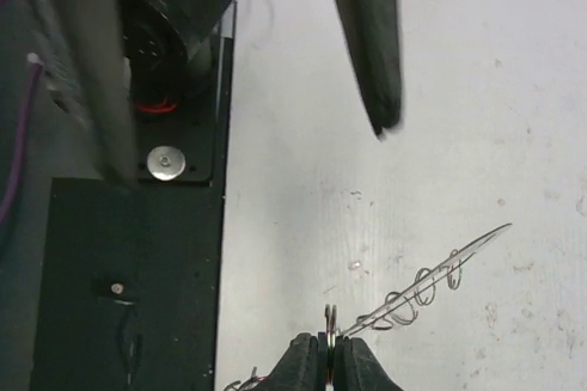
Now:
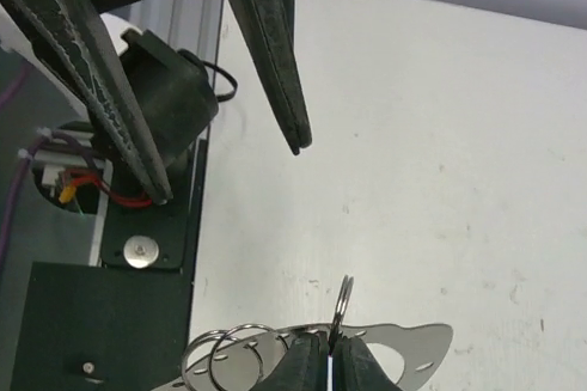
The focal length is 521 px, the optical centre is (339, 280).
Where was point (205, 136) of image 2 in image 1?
[230, 34]
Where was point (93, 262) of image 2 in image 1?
[117, 176]
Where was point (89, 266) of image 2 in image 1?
[111, 180]
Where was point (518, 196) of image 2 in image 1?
[586, 94]
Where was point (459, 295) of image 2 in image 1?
[518, 207]
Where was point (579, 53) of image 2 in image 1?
out of view
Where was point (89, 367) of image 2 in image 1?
[118, 288]
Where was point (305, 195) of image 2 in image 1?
[344, 97]
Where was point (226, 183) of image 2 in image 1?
[256, 86]
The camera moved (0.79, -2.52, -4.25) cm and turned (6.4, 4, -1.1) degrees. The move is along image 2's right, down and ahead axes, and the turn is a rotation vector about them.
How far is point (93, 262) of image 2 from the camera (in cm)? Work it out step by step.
Same point in image 1: (117, 176)
Lens distortion: small
Without the rotation = (117, 176) rotated by (-6.4, -4, 1.1) degrees = (78, 228)
Parallax in y = 228 − 262 = -34 px
Pixels from centre = 228 − 280 = -52 px
Depth = (focal length × move down − pixels from centre × move ahead) / parallax = (521 × (-2.52) − (-52) × (-4.25)) / (-34) = (-1312.92 − 221) / (-34) = -1533.92 / (-34) = 45.1 cm
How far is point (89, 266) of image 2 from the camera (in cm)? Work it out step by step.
Same point in image 1: (111, 180)
Lens distortion: small
Without the rotation = (111, 180) rotated by (-6.4, -4, 1.1) degrees = (72, 232)
Parallax in y = 232 − 266 = -34 px
Pixels from centre = 232 − 280 = -48 px
Depth = (focal length × move down − pixels from centre × move ahead) / parallax = (521 × (-2.52) − (-48) × (-4.25)) / (-34) = (-1312.92 − 204) / (-34) = -1516.92 / (-34) = 44.6 cm
